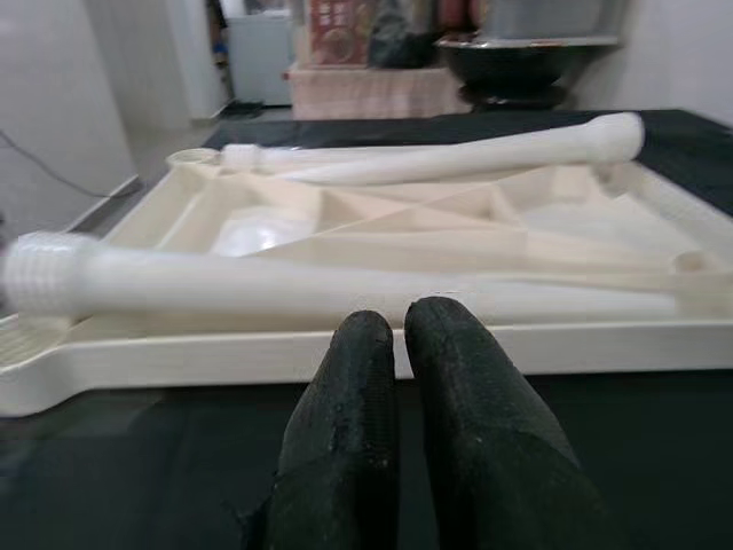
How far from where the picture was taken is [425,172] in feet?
1.466

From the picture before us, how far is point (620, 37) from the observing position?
991 mm

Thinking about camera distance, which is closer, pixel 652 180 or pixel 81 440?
pixel 81 440

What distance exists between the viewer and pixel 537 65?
1.008m

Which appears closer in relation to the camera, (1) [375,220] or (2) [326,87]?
(1) [375,220]

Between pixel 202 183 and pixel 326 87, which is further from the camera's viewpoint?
pixel 326 87

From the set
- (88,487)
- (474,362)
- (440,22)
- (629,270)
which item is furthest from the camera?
(440,22)

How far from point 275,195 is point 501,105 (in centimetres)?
79.8

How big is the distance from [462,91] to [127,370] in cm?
107.1

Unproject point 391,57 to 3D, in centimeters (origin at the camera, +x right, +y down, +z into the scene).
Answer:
(5.0, -61.0, 129.4)

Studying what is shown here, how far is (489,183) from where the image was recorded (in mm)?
424

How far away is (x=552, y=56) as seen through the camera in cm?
98.8

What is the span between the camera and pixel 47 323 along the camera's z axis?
0.249 m

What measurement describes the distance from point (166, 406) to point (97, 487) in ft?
0.159

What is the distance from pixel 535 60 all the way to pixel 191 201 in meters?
0.844

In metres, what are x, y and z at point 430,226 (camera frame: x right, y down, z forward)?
(0.046, -0.041, 0.377)

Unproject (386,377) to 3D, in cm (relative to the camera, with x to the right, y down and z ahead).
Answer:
(0.2, 1.6, 7.6)

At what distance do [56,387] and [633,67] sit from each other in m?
1.115

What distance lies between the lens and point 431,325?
0.283 feet

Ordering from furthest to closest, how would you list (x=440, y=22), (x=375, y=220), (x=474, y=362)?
(x=440, y=22), (x=375, y=220), (x=474, y=362)

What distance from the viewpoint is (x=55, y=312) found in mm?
241

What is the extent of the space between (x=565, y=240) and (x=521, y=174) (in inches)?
4.89

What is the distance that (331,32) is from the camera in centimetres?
128.1
